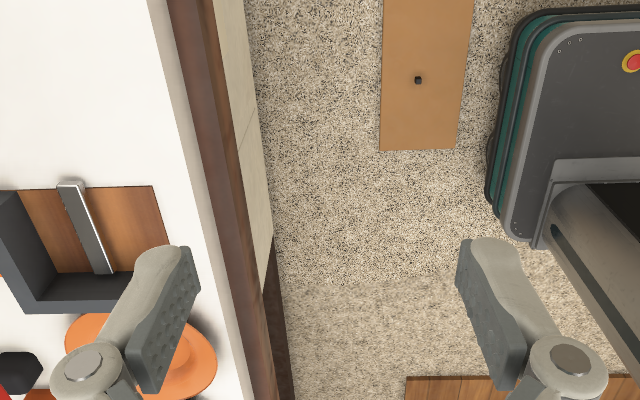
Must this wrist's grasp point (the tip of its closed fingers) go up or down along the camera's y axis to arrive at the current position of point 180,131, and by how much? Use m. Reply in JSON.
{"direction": "up", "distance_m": 0.066}

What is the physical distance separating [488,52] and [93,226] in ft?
3.70

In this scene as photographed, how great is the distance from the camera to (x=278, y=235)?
5.050ft

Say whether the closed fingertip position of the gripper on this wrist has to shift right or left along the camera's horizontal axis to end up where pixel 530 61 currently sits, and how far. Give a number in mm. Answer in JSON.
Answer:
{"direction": "right", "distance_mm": 481}

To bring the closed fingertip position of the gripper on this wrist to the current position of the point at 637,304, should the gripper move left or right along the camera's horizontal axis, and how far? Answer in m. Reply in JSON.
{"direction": "right", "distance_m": 0.574}

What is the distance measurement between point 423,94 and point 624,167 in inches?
20.65

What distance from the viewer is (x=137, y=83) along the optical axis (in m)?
0.29

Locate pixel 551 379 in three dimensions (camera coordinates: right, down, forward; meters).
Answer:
(0.041, 0.032, 0.078)

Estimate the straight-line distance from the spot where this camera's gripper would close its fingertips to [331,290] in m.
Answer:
1.60

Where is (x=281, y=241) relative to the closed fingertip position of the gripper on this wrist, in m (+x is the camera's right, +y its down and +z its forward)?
(-0.138, 0.130, 1.435)

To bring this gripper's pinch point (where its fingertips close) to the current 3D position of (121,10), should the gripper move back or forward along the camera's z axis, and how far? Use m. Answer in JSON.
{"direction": "forward", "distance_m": 0.149}

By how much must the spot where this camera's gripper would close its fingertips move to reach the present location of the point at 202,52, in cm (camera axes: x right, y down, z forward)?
(-8.6, -12.3, 19.6)

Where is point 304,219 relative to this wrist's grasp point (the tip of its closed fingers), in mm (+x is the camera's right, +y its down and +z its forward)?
(-54, 50, 1380)

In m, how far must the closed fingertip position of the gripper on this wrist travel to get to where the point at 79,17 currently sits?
0.25

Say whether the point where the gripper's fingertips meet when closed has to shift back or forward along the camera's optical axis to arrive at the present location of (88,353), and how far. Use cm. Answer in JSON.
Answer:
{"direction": "back", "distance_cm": 3.3}

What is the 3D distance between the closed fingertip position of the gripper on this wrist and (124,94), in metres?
0.24

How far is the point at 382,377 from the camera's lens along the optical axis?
197.2cm

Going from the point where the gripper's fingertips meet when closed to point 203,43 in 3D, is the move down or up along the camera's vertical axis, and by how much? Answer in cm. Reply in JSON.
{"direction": "up", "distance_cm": 12.8}

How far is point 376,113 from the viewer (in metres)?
1.28

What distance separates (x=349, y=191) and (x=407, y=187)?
0.19m
